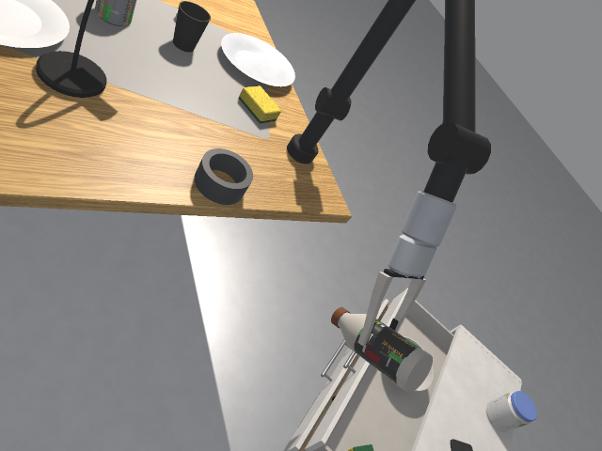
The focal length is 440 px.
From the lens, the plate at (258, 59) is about 124 centimeters away.
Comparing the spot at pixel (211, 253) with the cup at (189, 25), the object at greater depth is the spot at pixel (211, 253).
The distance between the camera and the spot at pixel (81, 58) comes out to 88 centimeters.
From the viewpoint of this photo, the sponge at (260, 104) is 106 centimeters away.
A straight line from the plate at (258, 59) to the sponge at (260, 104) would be 26 centimeters long.
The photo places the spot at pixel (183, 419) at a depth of 134 centimeters.
